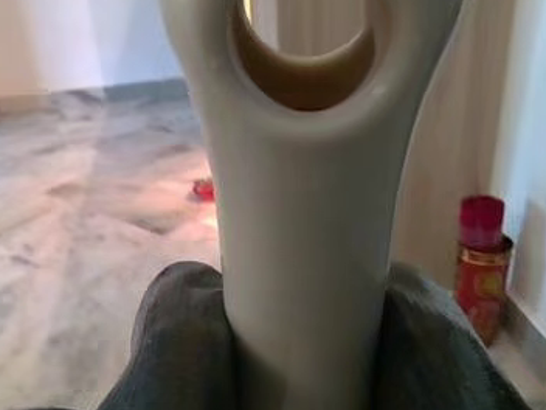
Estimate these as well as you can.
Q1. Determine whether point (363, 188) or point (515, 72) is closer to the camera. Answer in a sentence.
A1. When point (363, 188) and point (515, 72) are compared by distance to the camera, the closer is point (363, 188).

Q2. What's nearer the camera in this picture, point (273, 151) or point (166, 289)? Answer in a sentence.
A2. Between point (273, 151) and point (166, 289), the one that comes first in depth is point (273, 151).

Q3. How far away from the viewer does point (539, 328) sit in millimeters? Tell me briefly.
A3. In camera coordinates, point (539, 328) has a depth of 1120 mm.

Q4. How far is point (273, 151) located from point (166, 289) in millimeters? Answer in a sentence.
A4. Measured in 3D, the distance from point (273, 151) to point (166, 289) is 34 mm.

